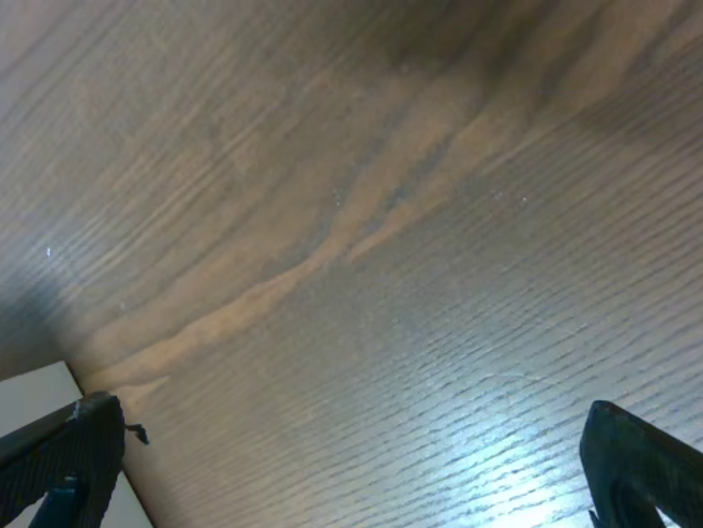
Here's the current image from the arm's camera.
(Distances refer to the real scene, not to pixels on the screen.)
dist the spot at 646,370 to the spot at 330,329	14.2 cm.
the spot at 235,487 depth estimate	28.1 cm.
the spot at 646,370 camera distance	19.5 cm.
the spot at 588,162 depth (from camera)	19.4 cm.
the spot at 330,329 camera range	24.6 cm.
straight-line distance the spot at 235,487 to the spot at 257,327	10.1 cm.
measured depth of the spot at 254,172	25.2 cm.
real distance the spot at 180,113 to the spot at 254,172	5.8 cm.
